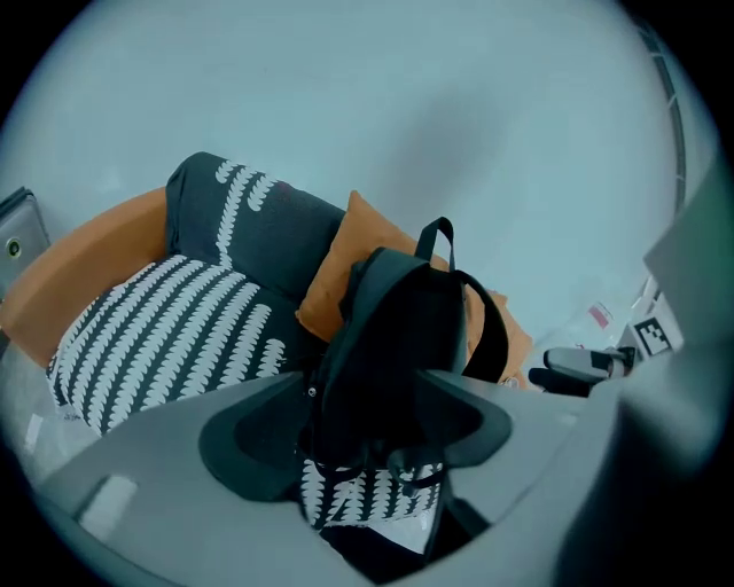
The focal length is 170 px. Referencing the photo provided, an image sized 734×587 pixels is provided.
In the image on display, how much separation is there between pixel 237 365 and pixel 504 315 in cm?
80.4

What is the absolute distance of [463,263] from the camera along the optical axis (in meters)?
0.572

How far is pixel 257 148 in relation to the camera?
352 mm

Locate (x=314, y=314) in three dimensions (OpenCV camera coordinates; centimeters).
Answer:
(-13.5, 6.3, 44.8)

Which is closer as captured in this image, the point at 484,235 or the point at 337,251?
the point at 337,251

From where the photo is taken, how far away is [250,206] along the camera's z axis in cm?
38.9

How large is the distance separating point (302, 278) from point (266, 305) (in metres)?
0.132

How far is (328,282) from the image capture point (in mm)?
395

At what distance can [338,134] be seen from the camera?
348mm

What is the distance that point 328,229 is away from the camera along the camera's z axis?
0.444 meters

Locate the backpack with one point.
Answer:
[401,328]

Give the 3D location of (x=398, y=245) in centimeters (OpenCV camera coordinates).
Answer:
(6.7, -9.2, 34.3)

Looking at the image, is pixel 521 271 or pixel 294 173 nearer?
pixel 294 173

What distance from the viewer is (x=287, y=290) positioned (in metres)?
0.511

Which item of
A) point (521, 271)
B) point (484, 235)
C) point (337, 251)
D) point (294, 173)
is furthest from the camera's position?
point (521, 271)

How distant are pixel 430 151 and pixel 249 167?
496 mm

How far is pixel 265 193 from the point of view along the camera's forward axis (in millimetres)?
386

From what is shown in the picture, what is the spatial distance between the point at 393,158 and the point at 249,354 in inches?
23.50
